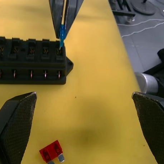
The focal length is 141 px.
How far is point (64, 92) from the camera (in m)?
0.162
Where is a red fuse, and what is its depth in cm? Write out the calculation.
Position in the image: (52, 154)
Edges: (44, 160), (62, 149)
Size in the image = √((62 - 44)² + (160 - 149)²) = 21 px
Physical size ≈ 1.7 cm
Distance from the camera = focal length × physical size / size in the image = 141 × 1.7 / 21 = 11.4 cm
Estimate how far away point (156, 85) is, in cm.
36.0
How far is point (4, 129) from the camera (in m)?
0.058
